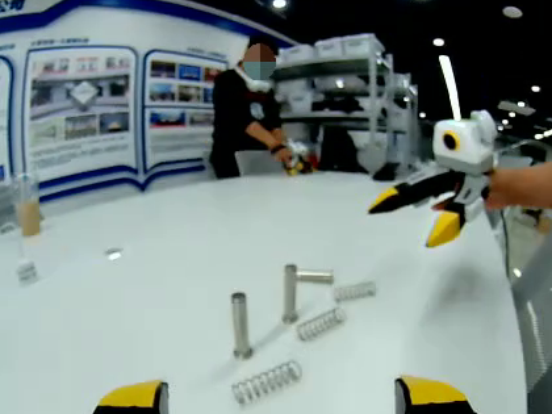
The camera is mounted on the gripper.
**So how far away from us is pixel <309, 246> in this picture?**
46.9 centimetres

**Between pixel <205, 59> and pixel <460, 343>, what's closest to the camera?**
pixel <460, 343>

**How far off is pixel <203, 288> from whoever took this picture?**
32.5 centimetres

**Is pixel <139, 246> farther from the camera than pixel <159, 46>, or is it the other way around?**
pixel <159, 46>

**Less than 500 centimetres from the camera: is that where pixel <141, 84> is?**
yes

